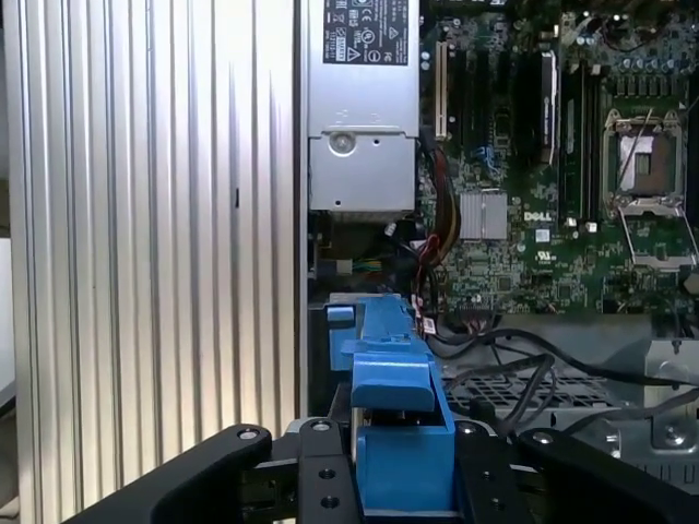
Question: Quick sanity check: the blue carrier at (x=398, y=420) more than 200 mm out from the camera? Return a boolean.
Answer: False

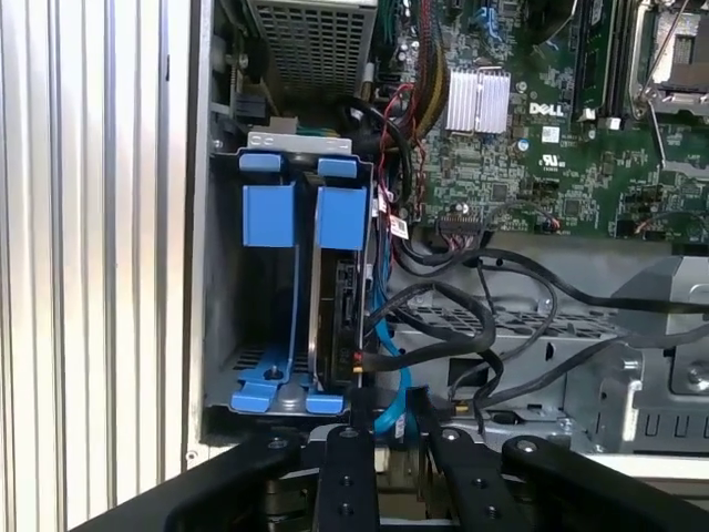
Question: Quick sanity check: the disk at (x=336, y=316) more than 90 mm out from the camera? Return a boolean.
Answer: True

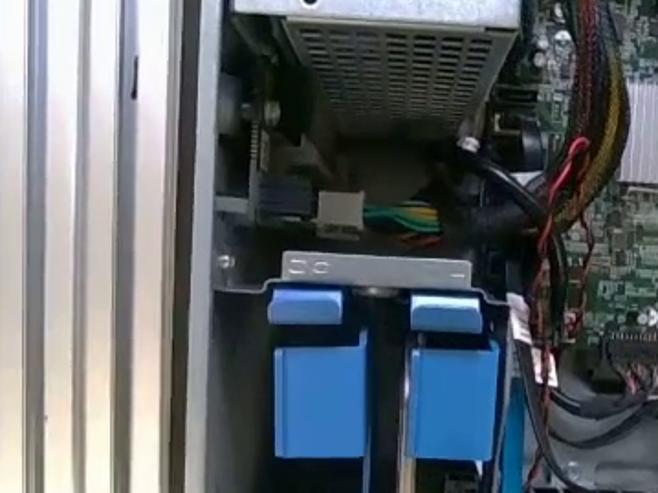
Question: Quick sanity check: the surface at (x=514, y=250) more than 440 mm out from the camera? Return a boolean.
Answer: False

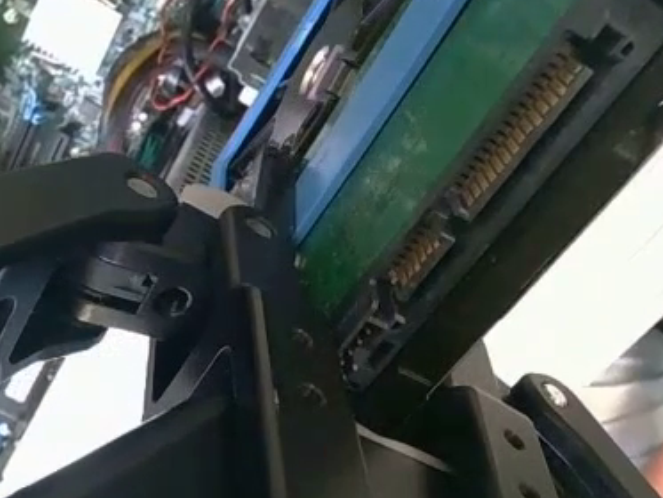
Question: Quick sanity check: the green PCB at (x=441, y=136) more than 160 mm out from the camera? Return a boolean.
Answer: False

